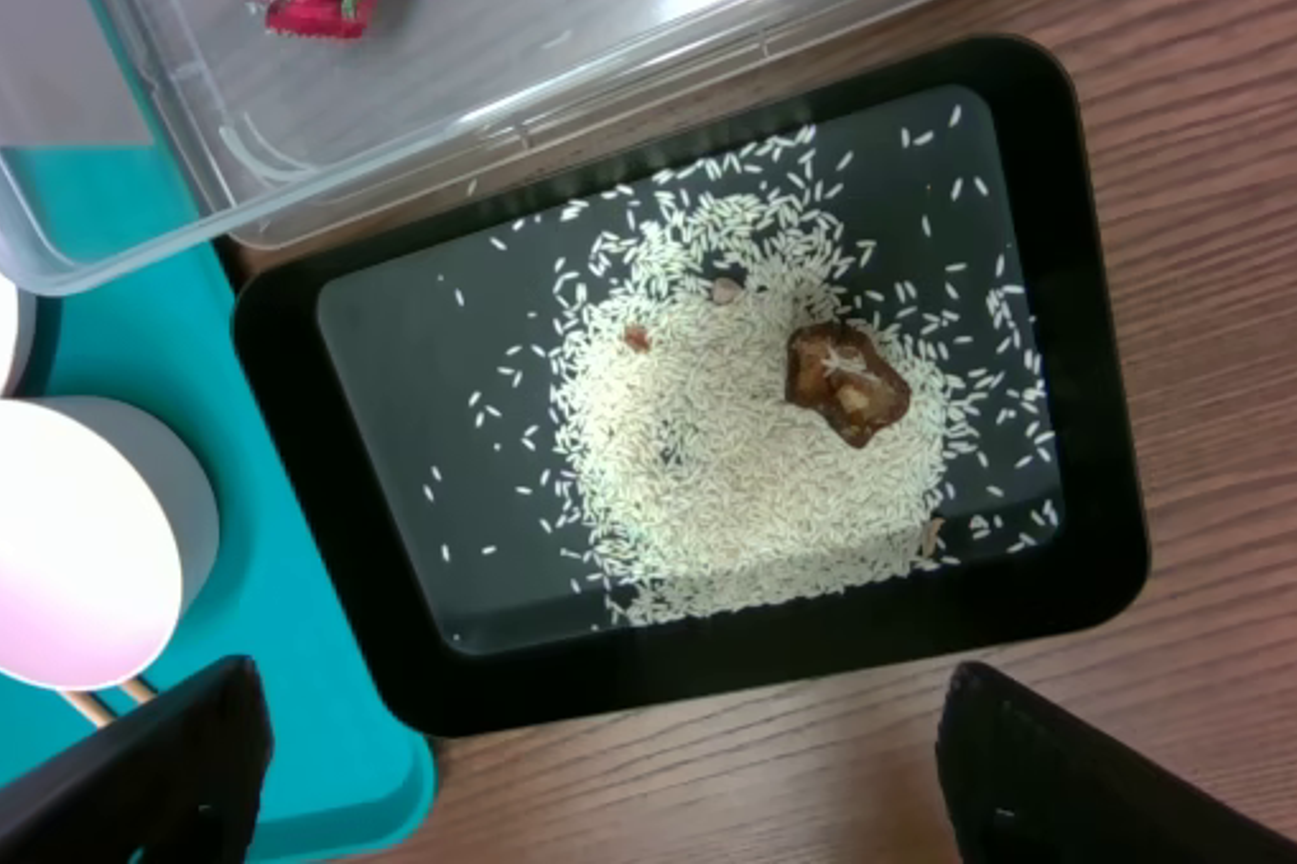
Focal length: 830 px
the black tray seen at (490, 681) physical width:
194 millimeters
length estimate for the black tray seen at (490, 681):
272 millimeters
estimated depth of the black tray seen at (490, 681):
338 millimeters
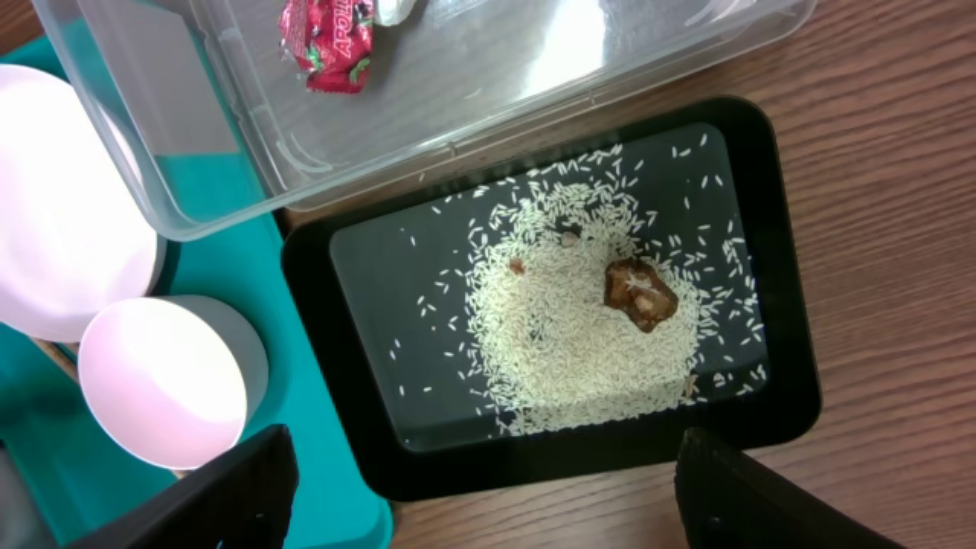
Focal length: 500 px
estimated depth of the black tray seen at (429, 456):
346 millimeters
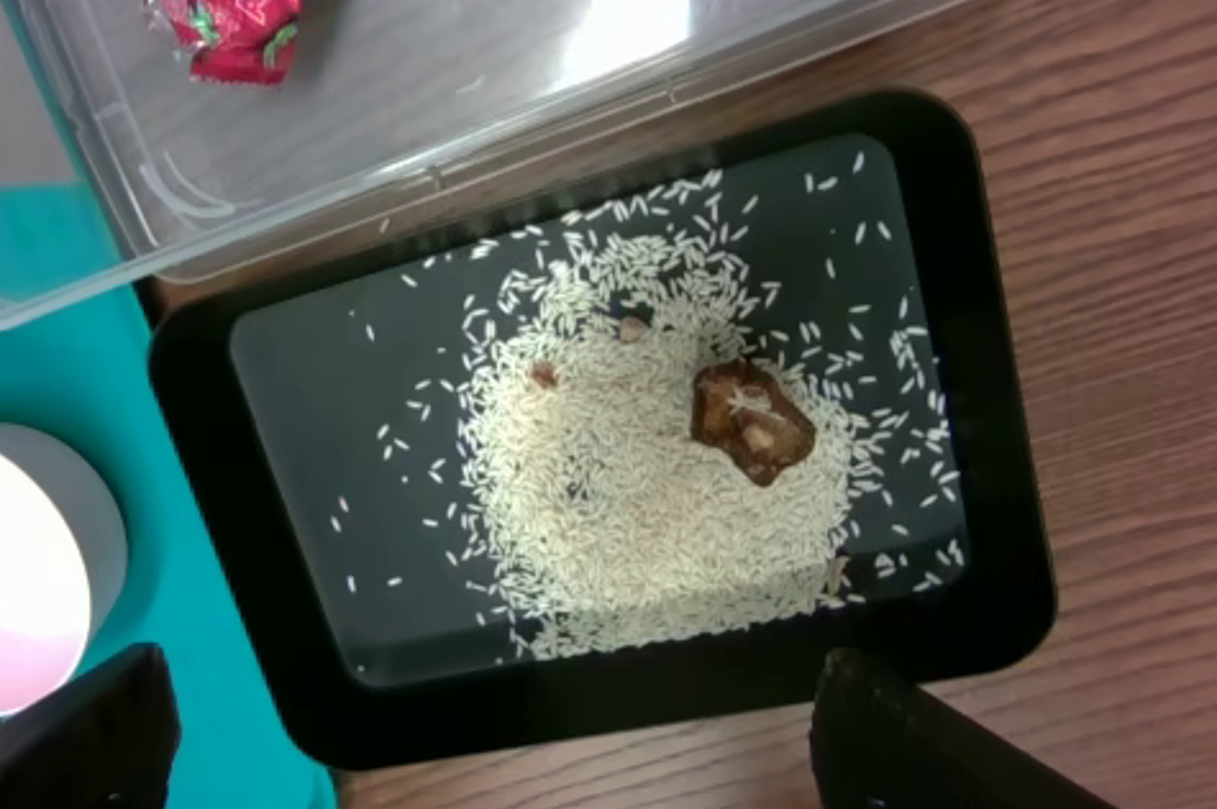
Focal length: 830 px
estimated depth of the black tray seen at (277, 382):
324 millimeters
